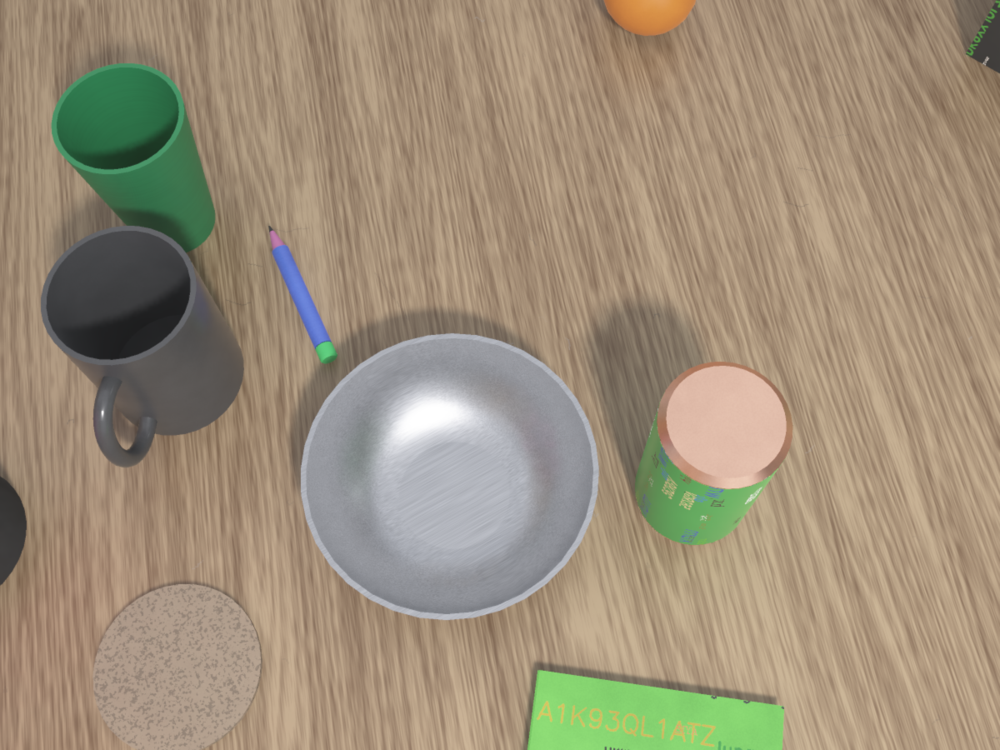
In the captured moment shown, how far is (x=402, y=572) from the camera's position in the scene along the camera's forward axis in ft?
2.050

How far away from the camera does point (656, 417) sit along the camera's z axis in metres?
0.552

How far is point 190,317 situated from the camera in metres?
0.583

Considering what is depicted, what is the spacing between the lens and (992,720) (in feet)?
1.977

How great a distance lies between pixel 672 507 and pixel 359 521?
17.9 cm

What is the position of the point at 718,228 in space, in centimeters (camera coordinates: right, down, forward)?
(14.1, -9.4, 72.0)

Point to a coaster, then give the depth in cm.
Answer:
[177,669], 61.6 cm

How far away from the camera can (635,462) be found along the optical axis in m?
0.661

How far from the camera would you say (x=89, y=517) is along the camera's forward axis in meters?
0.654

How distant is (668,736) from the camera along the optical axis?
0.593 m

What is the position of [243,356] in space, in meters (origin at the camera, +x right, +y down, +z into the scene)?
(-0.159, -0.012, 0.691)

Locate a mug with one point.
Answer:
(127,317)

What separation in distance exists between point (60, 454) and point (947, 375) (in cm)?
53.9

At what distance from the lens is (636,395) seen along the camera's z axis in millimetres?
677

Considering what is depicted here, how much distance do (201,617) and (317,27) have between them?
0.416 meters

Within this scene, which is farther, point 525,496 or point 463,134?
point 463,134

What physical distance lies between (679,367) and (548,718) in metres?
0.224

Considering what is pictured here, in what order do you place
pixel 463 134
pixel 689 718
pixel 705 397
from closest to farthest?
pixel 705 397, pixel 689 718, pixel 463 134

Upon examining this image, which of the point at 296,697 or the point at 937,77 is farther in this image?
the point at 937,77
